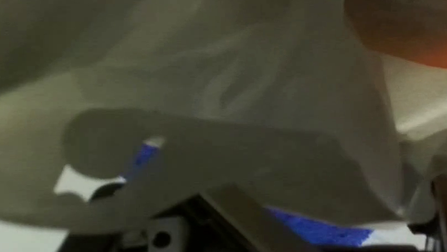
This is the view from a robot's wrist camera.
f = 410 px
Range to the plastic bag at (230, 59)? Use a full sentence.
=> The distance from the camera to the plastic bag at (230, 59) comes out to 6.1 inches.
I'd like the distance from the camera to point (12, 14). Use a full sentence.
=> Point (12, 14) lies at roughly 7.5 inches from the camera.
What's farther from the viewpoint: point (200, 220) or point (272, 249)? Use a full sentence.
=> When point (200, 220) and point (272, 249) are compared by camera distance, the farther is point (200, 220).
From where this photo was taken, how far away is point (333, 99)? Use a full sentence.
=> From where the picture was taken, point (333, 99) is about 5.7 inches away.
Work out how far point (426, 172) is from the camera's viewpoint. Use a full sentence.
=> Point (426, 172) appears at a camera distance of 5.4 inches.
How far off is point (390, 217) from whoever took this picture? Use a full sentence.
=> Seen from the camera, point (390, 217) lies at a depth of 5.1 inches.
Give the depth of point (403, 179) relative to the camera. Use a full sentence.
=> The camera is separated from point (403, 179) by 5.7 inches.
